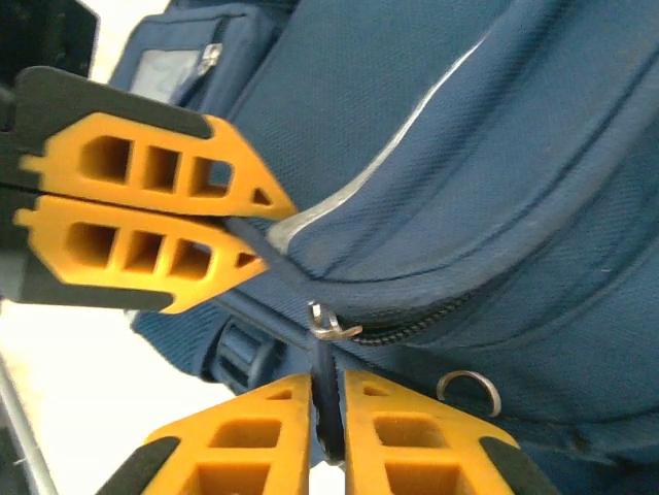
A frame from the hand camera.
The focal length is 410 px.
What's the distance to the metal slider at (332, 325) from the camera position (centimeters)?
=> About 9.1cm.
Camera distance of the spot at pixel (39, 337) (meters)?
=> About 0.398m.
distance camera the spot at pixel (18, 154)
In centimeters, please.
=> About 8.6cm.
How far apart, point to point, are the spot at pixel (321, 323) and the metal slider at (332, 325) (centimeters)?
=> About 0.2cm.
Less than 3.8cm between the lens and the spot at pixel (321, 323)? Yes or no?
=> No.
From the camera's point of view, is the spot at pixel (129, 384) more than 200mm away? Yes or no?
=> Yes.
